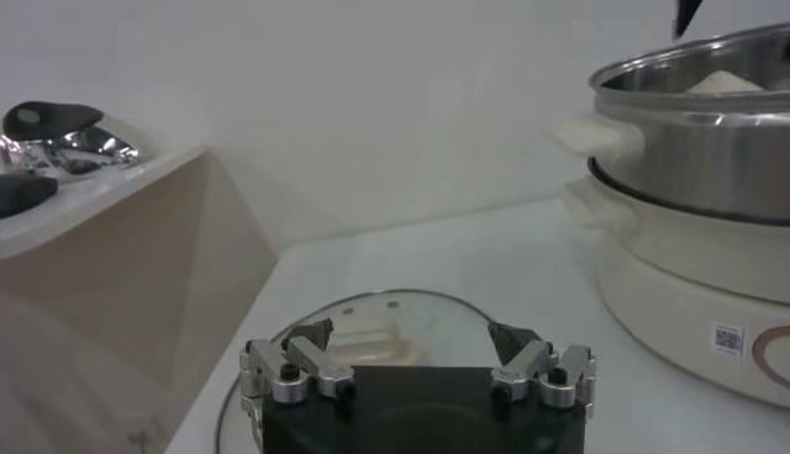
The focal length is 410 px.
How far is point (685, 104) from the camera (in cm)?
23.1
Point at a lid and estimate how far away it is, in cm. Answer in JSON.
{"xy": [385, 322], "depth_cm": 38.2}
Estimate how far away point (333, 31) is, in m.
0.563
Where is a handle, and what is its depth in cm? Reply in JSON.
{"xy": [596, 136], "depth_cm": 27.9}
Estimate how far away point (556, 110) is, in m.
0.596
